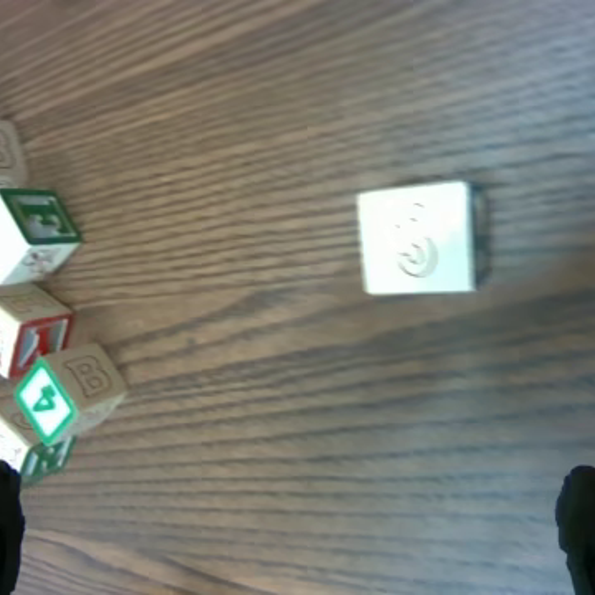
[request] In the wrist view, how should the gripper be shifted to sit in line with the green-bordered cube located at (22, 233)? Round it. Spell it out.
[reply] five inches to the left; zero inches up
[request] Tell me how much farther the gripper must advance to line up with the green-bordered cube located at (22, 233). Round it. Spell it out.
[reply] five inches
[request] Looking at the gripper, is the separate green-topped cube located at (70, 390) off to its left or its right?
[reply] left
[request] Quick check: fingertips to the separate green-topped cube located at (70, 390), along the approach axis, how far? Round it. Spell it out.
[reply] four inches
